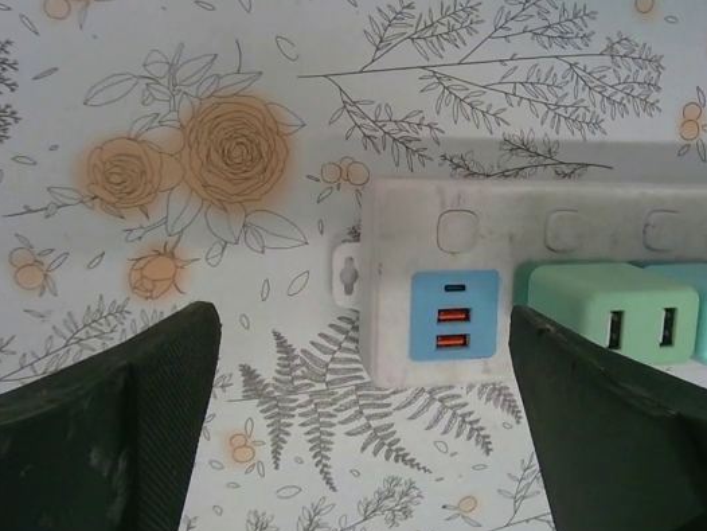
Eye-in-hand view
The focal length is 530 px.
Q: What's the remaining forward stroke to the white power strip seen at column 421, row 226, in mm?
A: about 45 mm
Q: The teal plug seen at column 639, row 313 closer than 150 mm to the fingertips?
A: yes
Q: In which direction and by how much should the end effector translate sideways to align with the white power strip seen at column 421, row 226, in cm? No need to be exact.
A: 2 cm to the right
